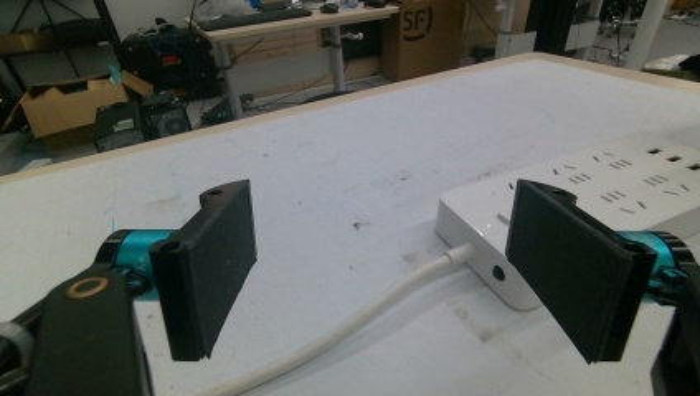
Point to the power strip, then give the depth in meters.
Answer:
(578, 177), 0.256 meters

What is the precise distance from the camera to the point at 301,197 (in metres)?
0.310

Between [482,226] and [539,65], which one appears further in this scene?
[539,65]

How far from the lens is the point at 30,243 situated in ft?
0.923

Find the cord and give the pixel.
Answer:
[364,317]

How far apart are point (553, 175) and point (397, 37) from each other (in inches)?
94.19

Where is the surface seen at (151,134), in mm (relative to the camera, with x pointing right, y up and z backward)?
(-809, 258, -1447)

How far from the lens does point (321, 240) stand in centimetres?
26.3

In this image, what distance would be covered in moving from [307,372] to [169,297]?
0.449 feet

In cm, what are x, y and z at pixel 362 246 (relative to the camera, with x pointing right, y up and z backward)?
(0.8, -3.4, -25.5)

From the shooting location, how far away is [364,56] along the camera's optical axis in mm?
2593

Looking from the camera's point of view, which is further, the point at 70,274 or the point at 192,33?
the point at 192,33

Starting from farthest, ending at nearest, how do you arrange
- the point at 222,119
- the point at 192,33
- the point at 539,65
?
the point at 192,33 → the point at 222,119 → the point at 539,65

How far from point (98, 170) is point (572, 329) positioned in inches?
17.15

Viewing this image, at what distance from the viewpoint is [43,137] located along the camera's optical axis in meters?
1.863

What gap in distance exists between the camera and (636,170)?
25.8cm

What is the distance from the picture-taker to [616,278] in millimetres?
66

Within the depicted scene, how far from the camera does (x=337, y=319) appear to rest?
206 mm

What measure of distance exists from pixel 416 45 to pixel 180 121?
5.449ft
